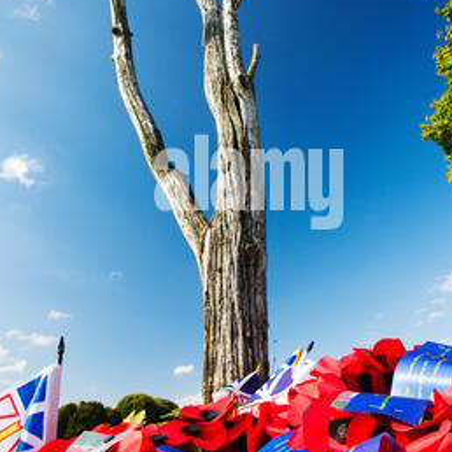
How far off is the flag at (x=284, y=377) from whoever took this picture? 694 mm
